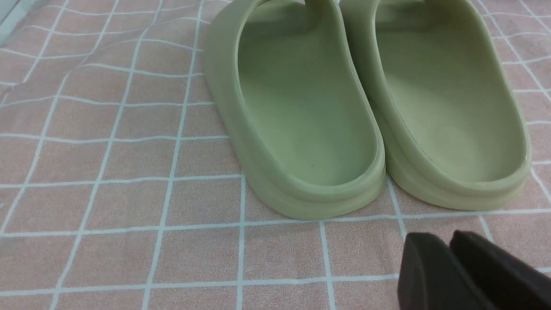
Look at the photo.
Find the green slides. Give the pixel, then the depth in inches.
column 301, row 106, 12.5 in
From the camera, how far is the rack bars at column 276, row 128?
I'd need a view that shows the rack bars, and this one doesn't.
